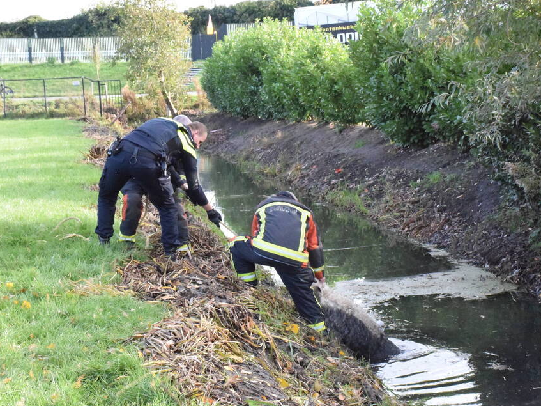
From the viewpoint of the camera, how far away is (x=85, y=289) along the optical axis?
6.22m

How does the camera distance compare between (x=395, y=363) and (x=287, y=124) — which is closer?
(x=395, y=363)

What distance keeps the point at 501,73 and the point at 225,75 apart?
74.4 ft

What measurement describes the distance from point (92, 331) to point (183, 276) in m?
1.77

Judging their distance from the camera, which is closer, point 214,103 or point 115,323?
point 115,323

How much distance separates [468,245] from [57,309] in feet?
23.7

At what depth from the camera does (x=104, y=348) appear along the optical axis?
4890 millimetres

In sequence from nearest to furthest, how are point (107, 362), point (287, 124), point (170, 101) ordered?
point (107, 362), point (287, 124), point (170, 101)

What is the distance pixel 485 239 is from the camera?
1064cm

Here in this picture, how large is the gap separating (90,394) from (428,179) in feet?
33.8

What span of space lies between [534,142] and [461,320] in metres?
2.72

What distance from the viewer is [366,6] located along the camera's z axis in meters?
16.1

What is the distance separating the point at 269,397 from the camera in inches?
180

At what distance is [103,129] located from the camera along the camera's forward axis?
25.7m

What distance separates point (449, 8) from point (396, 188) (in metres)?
7.51

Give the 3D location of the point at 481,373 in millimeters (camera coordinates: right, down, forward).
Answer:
(2091, 1681, 6674)

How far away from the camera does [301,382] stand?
5236mm

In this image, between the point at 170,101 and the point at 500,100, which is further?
the point at 170,101

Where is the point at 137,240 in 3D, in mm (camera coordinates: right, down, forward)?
(-1599, 451, 8099)

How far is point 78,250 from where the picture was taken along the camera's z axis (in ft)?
24.6

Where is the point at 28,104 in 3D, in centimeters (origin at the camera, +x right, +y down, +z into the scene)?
(-1308, -531, 3655)

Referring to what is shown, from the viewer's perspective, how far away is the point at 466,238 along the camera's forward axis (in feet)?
36.2

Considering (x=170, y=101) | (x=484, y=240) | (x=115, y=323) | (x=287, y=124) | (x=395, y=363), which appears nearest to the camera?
(x=115, y=323)
